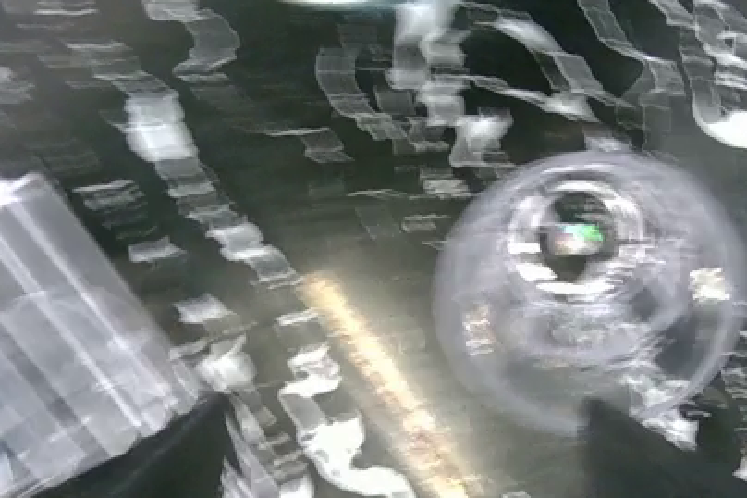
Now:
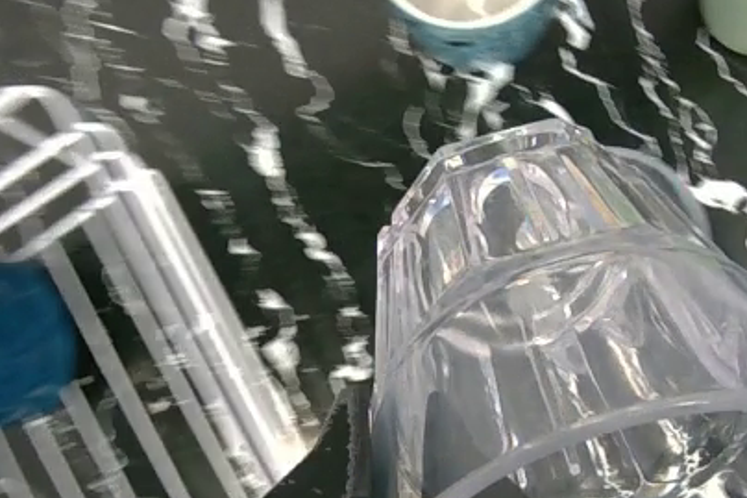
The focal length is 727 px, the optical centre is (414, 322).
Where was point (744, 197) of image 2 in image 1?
out of view
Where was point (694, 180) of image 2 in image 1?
[721, 116]
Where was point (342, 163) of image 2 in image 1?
[251, 135]
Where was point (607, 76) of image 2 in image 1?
out of view
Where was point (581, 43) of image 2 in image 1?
out of view
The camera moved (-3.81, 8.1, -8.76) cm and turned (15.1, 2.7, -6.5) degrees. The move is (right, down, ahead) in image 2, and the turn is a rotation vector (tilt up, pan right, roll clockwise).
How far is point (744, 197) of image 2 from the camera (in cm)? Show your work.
Match in image 1: out of view, so can't triangulate
Estimated depth ≈ 36.5 cm
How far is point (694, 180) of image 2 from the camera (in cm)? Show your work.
Match in image 1: (721, 116)
Lens distortion: small
Without the rotation = (721, 116) rotated by (-15.1, -2.7, 6.5) degrees = (682, 346)
Shift in y = 346 − 180 = 166 px
Pixels from centre = 346 − 322 = 24 px
Depth = (focal length × move down − pixels from centre × move ahead) / shift = (727 × 8.1 − 24 × (-8.76)) / 166 = (5888.7 − (-210.24)) / 166 = 6098.94 / 166 = 36.7 cm
